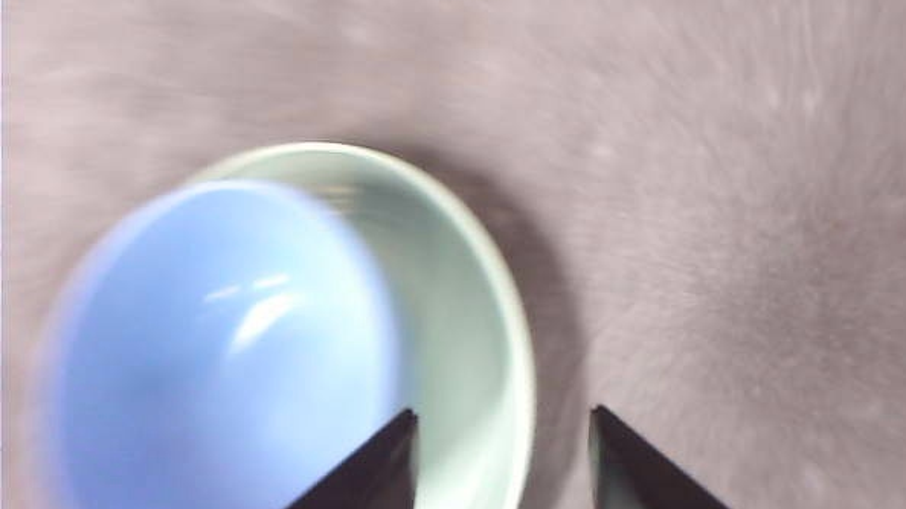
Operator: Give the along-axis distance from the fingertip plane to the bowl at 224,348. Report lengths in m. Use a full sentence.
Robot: Projected onto the approach axis, the distance from the fingertips to the bowl at 224,348 comes to 0.141 m.
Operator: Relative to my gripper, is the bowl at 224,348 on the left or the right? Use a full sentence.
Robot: To grasp the bowl at 224,348, the jaws have to slide left.
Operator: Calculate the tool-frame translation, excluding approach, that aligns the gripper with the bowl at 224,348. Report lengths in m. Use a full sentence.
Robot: In the end effector's frame, pointing the fingers straight at the bowl at 224,348 calls for a shift of 0.111 m to the left and 0.058 m down.
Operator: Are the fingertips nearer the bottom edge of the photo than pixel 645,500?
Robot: No.
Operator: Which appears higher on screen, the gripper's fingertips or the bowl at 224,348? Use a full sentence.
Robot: In the image, the bowl at 224,348 appears higher than the gripper's fingertips.
